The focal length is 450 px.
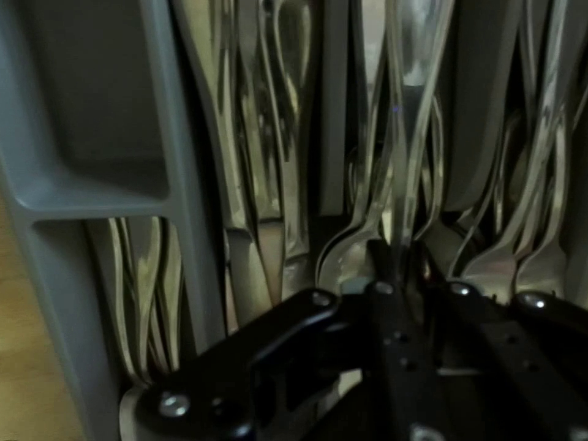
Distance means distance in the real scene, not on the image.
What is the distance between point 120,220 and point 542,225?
198 mm

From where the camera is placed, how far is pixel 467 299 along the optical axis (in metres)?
0.12

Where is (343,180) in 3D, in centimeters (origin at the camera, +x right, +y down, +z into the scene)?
(2.3, -1.8, 20.4)

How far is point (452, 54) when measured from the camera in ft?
0.60

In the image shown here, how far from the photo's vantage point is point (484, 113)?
17.9 centimetres

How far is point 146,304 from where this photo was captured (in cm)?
23.3

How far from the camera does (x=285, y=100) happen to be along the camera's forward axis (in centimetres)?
17.9

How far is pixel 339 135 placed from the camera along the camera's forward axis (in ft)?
0.62

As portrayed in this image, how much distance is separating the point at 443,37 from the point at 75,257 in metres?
0.19

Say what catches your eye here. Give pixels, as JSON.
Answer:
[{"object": "grey cutlery tray", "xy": [158, 123]}]

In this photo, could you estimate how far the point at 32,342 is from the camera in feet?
0.90

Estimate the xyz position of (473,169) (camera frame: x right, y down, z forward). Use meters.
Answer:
(0.077, -0.022, 0.190)

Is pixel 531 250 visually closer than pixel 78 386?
Yes

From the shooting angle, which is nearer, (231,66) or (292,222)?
(231,66)

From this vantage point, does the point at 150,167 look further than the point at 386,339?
Yes

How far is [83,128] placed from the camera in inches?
8.38

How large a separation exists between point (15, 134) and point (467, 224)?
0.633 feet

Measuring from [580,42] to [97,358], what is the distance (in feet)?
0.89
